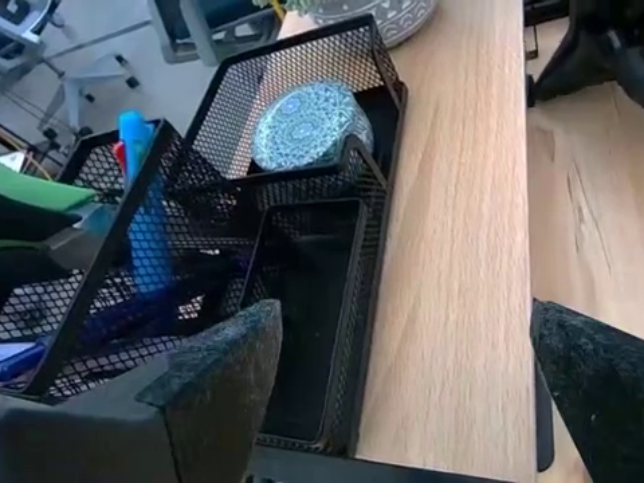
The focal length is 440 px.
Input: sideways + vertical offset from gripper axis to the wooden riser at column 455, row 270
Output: 2.8 cm to the right / 2.2 cm down
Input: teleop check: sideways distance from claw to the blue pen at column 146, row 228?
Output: 9.2 cm to the left
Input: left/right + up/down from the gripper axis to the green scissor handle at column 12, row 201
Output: 12.9 cm to the left / 2.0 cm up
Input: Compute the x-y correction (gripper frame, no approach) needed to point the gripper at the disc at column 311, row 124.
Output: 4.1 cm to the left / 3.8 cm up
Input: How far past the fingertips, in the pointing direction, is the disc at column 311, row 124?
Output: 13.2 cm
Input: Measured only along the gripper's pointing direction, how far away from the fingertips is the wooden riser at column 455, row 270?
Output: 8.5 cm
